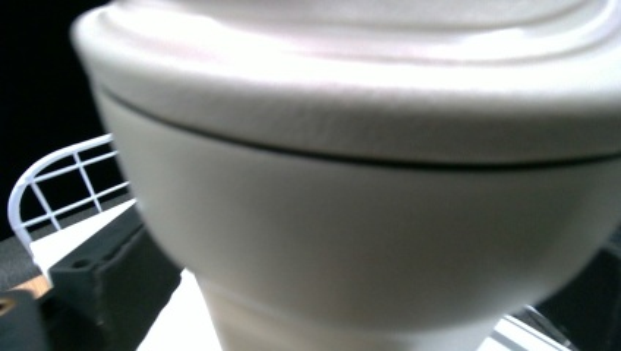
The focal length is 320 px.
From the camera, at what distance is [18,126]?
0.892 metres

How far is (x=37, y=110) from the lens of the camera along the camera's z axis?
0.897 m

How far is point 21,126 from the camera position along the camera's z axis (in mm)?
896

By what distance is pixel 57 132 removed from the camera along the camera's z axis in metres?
0.950

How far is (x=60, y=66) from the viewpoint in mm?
876

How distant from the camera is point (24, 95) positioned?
2.838 feet

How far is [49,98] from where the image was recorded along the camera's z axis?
0.897 meters
